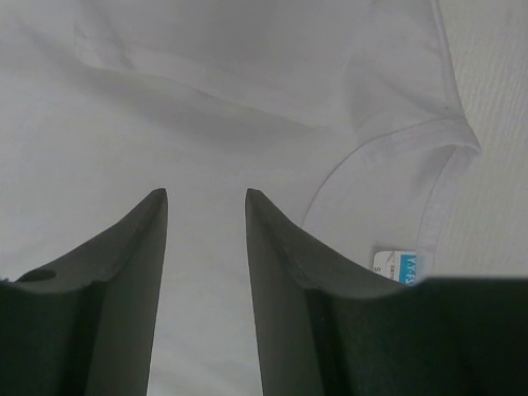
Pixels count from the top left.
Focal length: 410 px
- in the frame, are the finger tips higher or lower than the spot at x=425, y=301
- In the frame, the finger tips appear higher than the spot at x=425, y=301.
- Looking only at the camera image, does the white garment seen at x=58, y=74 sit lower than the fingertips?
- No.
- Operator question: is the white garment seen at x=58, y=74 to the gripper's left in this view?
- Yes.
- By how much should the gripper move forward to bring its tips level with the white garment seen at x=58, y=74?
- Roughly 12.0 centimetres ahead of the tips.
